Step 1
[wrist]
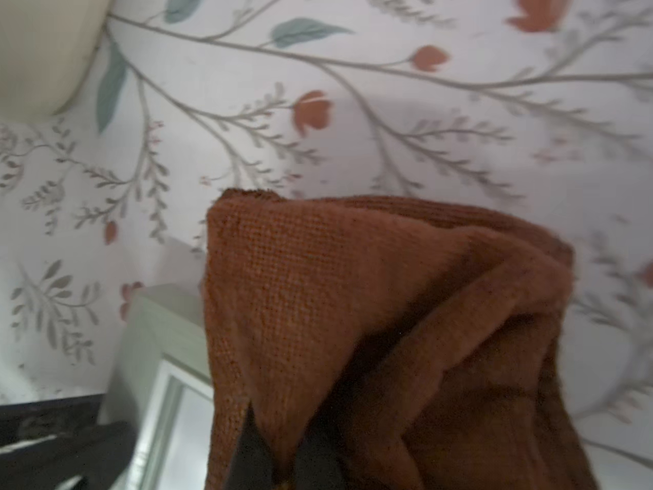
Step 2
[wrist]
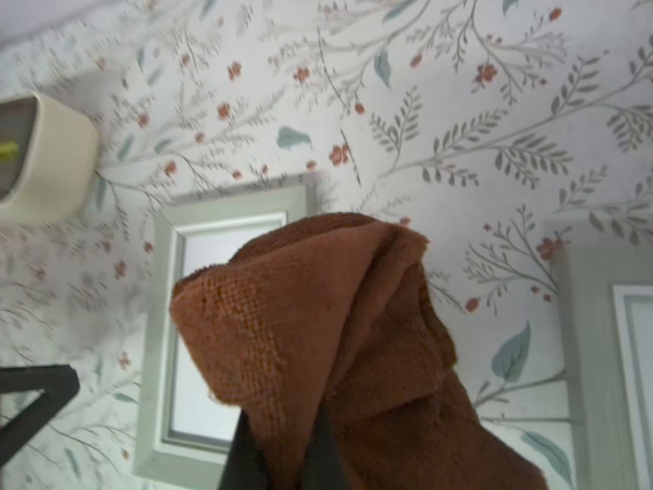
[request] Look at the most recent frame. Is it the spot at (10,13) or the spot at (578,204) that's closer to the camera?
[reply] the spot at (578,204)
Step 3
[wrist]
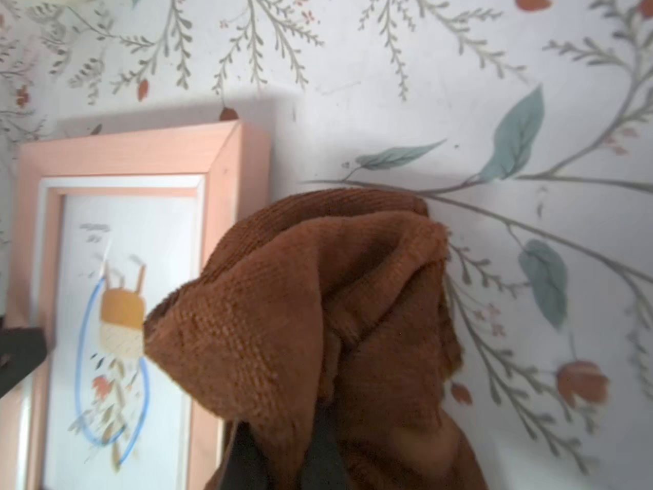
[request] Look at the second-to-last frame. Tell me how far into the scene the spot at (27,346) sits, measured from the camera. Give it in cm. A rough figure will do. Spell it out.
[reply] thirty-five centimetres
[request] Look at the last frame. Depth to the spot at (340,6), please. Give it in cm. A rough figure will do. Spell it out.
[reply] thirteen centimetres
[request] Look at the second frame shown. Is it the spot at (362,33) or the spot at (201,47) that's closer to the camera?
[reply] the spot at (362,33)
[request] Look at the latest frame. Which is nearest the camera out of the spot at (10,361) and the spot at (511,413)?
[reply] the spot at (511,413)
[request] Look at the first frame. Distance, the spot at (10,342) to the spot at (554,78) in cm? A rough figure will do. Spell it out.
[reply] twenty-five centimetres
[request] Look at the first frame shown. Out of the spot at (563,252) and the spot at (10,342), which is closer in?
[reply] the spot at (563,252)
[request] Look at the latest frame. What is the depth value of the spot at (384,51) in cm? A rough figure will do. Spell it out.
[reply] twelve centimetres
